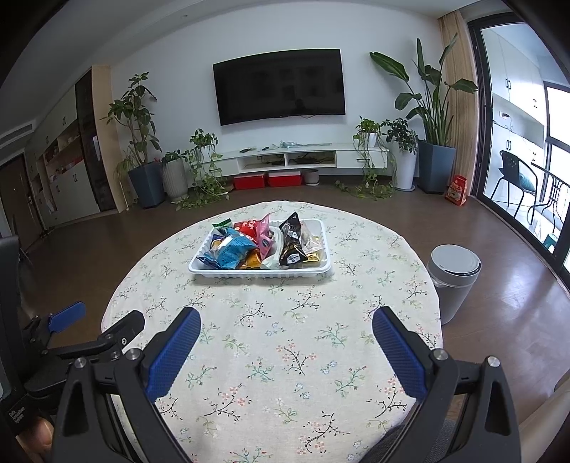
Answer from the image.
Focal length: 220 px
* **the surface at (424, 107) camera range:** 60 inches
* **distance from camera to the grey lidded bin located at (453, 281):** 23 inches
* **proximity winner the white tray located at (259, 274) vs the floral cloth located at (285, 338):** the floral cloth
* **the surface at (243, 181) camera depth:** 88 inches
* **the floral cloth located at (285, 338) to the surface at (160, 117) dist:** 109 inches
